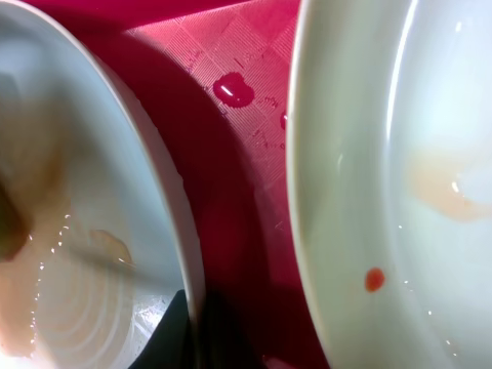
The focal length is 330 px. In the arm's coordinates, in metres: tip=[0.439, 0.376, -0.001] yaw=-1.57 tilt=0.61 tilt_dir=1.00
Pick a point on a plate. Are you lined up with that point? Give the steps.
Plate: at (408, 153)
Where the gripper would land, going straight down: (203, 301)
Offset right in the picture ≈ 0.048 m
Offset up in the picture ≈ 0.044 m
Picture right, in the arm's axes = (cos(yaw), sin(yaw)) = (cos(-1.57), sin(-1.57)) = (0.001, -1.000)
Picture up, in the arm's axes = (-sin(yaw), cos(yaw)) = (1.000, 0.001)
Move = offset right · picture right + offset up · picture up = 0.048 · (0.001, -1.000) + 0.044 · (1.000, 0.001) = (0.044, -0.048) m
Goal = tip + move = (0.439, 0.376) + (0.044, -0.048) = (0.483, 0.328) m
Length of the move = √(0.044² + (-0.048)²) = 0.065 m
Lined up (within 0.02 m)? 0.065 ≥ 0.02, so no
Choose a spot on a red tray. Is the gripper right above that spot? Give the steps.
Red tray: at (173, 55)
Where the gripper would land, going straight down: (203, 301)
Offset right in the picture ≈ -0.013 m
Offset up in the picture ≈ 0.071 m
Picture right, in the arm's axes = (cos(yaw), sin(yaw)) = (cos(-1.57), sin(-1.57)) = (0.001, -1.000)
Picture up, in the arm's axes = (-sin(yaw), cos(yaw)) = (1.000, 0.001)
Move = offset right · picture right + offset up · picture up = -0.013 · (0.001, -1.000) + 0.071 · (1.000, 0.001) = (0.071, 0.013) m
Goal = tip + move = (0.439, 0.376) + (0.071, 0.013) = (0.510, 0.389) m
Length of the move = √(0.071² + 0.013²) = 0.072 m
Lined up (within 0.02 m)? 0.072 ≥ 0.02, so no
